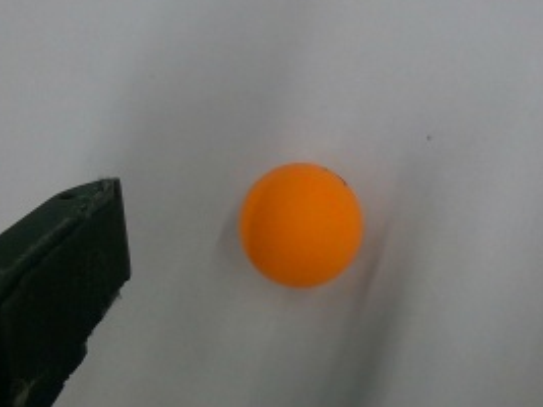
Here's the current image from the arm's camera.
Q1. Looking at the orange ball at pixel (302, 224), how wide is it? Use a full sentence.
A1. The width across the orange ball at pixel (302, 224) works out to 4.0 centimeters.

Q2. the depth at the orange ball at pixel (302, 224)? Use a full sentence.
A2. In this image, the depth of the orange ball at pixel (302, 224) is roughly 13.4 centimeters.

